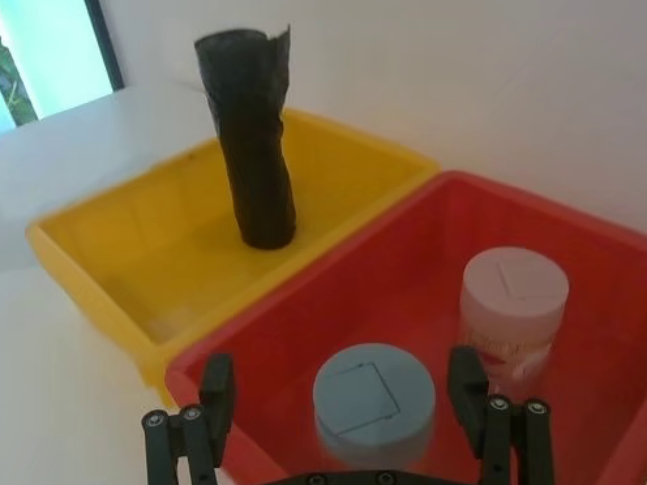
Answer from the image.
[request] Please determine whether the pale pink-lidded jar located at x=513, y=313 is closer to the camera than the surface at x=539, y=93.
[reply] yes
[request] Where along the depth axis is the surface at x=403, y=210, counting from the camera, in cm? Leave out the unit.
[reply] 34.9
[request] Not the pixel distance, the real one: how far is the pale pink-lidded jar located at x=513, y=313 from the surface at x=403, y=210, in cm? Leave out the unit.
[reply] 12.1
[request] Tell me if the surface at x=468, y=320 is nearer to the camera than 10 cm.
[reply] no
